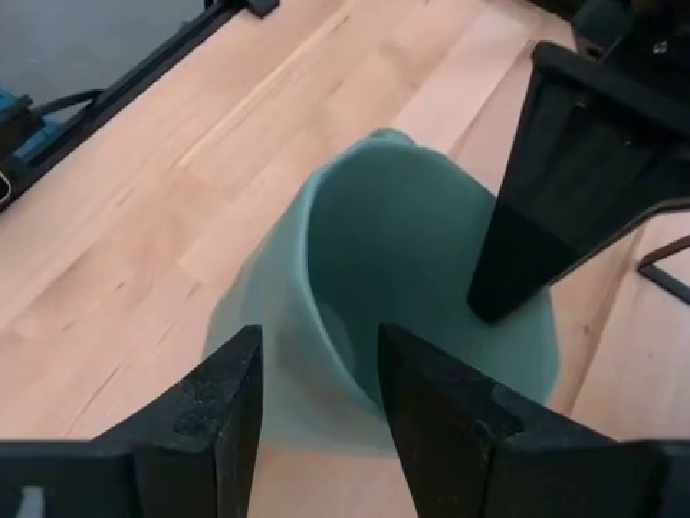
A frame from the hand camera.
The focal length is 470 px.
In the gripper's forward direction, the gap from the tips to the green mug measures 8 centimeters.
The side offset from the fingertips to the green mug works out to 2 centimeters right.
